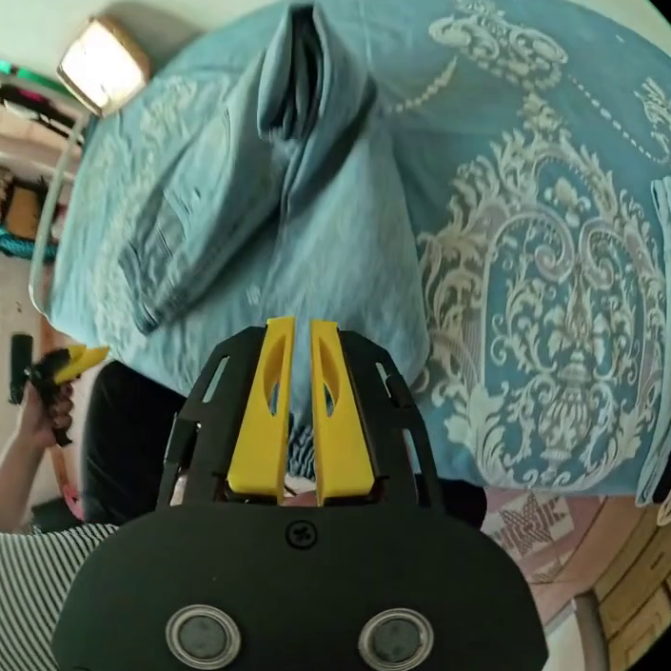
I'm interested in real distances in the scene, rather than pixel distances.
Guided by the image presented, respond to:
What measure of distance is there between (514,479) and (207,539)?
302 mm

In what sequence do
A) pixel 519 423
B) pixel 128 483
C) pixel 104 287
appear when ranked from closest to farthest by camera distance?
pixel 519 423 < pixel 128 483 < pixel 104 287

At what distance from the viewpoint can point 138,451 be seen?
353mm

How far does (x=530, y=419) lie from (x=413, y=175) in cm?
28.2

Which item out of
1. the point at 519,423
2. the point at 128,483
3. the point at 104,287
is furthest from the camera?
the point at 104,287

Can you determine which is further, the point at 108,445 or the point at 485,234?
the point at 108,445

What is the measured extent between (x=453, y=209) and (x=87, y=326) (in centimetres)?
78.9

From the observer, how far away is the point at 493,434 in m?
0.23

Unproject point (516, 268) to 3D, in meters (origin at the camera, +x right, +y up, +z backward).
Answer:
(0.183, 0.064, -0.230)

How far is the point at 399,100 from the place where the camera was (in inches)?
10.28

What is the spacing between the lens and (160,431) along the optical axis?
40.9 centimetres

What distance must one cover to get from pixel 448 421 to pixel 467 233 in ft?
0.61

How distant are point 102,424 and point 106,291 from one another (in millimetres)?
297

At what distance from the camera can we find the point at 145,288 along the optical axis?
380 millimetres

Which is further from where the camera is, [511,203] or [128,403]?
[128,403]

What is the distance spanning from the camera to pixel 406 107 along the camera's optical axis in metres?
0.26

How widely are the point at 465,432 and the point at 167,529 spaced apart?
262 millimetres

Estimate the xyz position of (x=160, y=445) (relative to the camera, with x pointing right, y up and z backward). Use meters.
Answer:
(-0.313, -0.205, -0.393)

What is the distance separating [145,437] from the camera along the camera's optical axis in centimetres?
37.8

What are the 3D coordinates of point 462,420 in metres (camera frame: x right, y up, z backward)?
(0.125, -0.082, -0.240)

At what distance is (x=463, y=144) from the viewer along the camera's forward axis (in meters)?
0.24

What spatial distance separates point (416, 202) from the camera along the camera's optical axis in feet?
0.86

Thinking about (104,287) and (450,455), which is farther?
(104,287)
